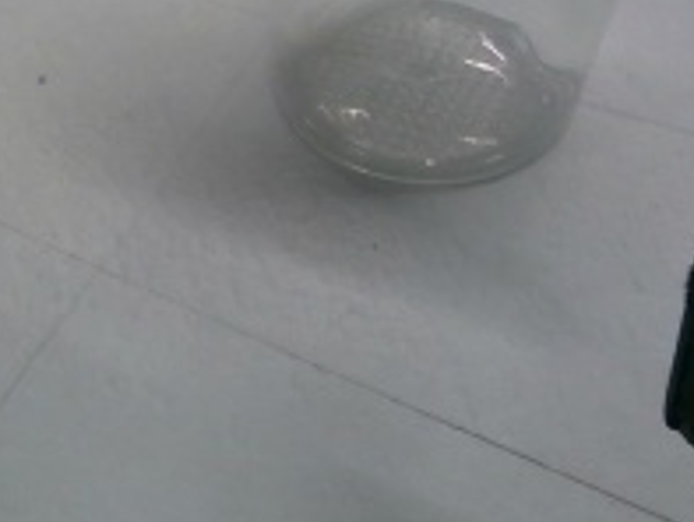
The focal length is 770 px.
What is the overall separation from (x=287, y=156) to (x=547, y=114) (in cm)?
6.5

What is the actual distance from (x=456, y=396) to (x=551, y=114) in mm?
80

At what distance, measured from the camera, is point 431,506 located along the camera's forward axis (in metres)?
0.146

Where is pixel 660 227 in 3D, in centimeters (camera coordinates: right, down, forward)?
(6.7, -0.8, 18.1)

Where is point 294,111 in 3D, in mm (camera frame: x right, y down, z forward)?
(-14, -39, 197)

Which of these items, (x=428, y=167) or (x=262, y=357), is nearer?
(x=262, y=357)

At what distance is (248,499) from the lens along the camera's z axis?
14.4 cm

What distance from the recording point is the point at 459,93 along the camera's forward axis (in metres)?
0.201

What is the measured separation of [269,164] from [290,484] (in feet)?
0.256

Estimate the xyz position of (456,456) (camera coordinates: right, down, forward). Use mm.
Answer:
(20, 37, 151)

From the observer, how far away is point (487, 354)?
16.2cm

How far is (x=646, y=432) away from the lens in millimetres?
156

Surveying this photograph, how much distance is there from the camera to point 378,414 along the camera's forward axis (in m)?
0.155

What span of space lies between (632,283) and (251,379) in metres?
0.082

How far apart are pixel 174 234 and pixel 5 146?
0.184 feet

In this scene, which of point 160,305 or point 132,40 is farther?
point 132,40

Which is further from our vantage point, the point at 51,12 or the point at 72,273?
the point at 51,12

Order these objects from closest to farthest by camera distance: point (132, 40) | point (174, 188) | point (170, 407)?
point (170, 407), point (174, 188), point (132, 40)

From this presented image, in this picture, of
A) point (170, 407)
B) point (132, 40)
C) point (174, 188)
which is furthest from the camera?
point (132, 40)

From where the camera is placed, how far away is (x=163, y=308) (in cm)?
16.5

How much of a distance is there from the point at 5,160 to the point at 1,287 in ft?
0.128

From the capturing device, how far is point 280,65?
20.6 cm

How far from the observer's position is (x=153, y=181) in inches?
7.23
